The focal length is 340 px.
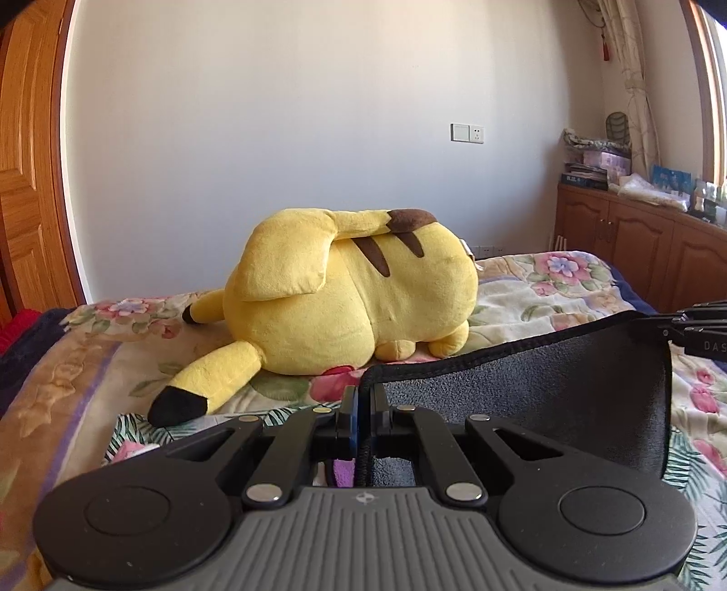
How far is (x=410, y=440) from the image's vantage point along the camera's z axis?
9.5 centimetres

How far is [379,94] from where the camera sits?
121.2cm

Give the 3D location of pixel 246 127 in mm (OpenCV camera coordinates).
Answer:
(-489, -767, 1166)

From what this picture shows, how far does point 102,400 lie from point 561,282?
0.970 m

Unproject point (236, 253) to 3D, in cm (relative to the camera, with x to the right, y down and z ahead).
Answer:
(-56.7, -26.7, 138.8)

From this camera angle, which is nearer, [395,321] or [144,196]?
[395,321]

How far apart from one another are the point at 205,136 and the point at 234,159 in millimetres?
170

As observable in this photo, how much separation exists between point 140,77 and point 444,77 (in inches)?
53.17

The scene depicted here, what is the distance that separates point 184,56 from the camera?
3.108ft

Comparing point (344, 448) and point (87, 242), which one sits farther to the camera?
point (87, 242)

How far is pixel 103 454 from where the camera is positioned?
0.922 feet

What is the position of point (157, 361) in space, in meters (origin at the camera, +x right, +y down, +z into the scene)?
(-0.336, 0.074, 0.467)

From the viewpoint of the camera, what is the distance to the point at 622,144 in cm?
124.9

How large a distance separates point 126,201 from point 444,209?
1.463 m

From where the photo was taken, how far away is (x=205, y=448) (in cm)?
7.6

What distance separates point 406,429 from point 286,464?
0.138ft

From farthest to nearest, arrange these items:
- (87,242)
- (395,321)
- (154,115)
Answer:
(87,242)
(154,115)
(395,321)

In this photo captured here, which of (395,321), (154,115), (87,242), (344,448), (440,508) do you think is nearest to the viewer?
(440,508)

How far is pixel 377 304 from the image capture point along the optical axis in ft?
1.527

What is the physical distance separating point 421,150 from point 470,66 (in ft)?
1.670

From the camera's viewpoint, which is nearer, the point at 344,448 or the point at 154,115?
the point at 344,448

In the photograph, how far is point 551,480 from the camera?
59mm

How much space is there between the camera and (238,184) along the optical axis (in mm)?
1265
